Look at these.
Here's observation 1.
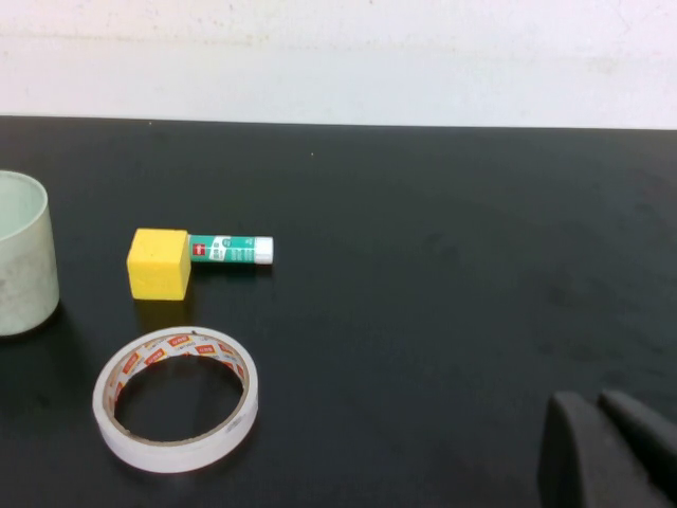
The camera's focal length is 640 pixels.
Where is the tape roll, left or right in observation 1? Left
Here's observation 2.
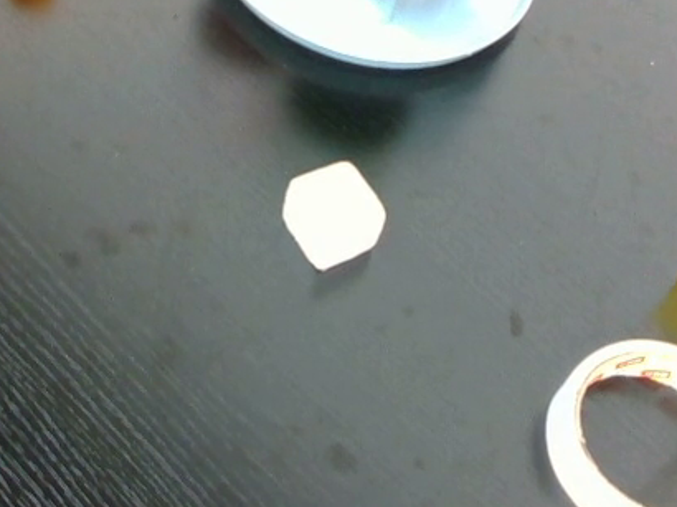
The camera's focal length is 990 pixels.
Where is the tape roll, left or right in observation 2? Right
